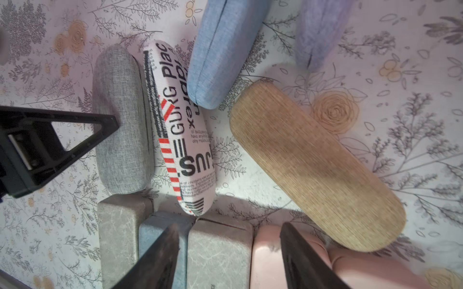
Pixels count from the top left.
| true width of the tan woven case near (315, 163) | 6.1 cm |
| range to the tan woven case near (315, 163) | 13.9 cm |
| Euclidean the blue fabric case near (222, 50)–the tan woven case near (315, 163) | 11.8 cm |
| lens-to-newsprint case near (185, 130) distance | 15.0 cm |
